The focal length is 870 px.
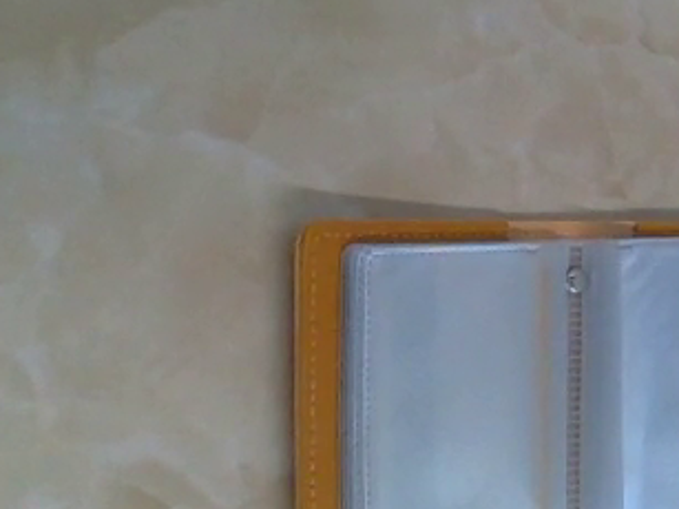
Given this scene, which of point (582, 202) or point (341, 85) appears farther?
point (582, 202)

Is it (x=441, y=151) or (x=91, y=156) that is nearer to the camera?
(x=91, y=156)

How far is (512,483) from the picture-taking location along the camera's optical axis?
0.21 metres

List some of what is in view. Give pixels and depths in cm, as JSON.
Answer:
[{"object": "small orange-tan folding card holder", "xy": [542, 454], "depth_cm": 21.3}]

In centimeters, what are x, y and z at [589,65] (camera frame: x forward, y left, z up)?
(23.0, -6.8, 5.1)

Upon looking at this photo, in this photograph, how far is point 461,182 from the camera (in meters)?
0.21

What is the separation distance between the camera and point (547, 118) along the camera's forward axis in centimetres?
22.4

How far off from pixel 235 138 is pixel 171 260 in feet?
0.10

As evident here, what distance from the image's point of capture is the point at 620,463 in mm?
223

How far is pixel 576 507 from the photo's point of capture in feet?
0.71

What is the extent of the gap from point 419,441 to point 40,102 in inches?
4.17

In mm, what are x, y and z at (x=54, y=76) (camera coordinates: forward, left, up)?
(173, 54, 34)

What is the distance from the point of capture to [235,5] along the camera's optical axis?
0.617 ft

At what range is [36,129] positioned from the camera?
0.565 ft

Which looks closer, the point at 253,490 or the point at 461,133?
the point at 253,490

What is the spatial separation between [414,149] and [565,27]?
0.191 ft

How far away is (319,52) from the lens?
197 mm

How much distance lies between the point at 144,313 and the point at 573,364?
0.346 ft
